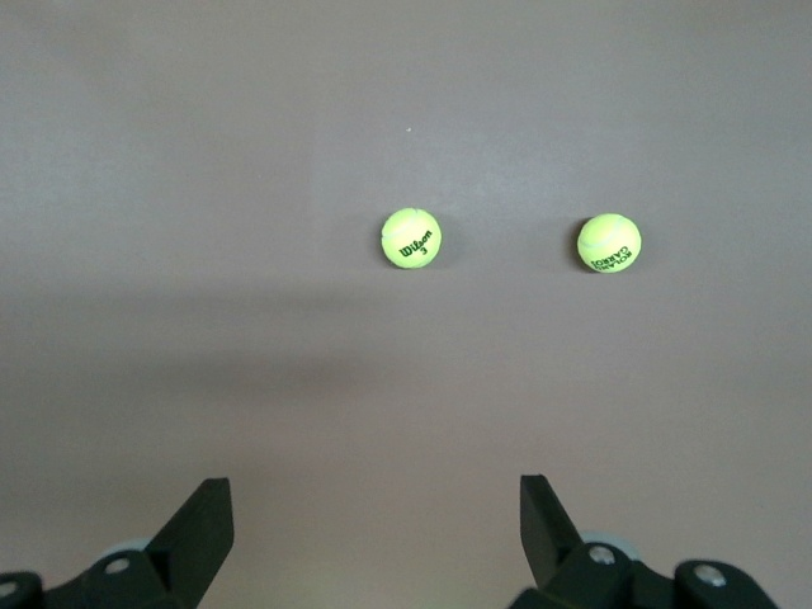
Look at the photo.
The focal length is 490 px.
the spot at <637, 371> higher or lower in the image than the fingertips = higher
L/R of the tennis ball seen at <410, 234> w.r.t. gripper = right
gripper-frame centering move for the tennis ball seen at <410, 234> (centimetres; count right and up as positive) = [1.6, 9.5]
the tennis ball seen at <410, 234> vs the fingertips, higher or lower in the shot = higher
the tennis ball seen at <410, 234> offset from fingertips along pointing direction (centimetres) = 39.0
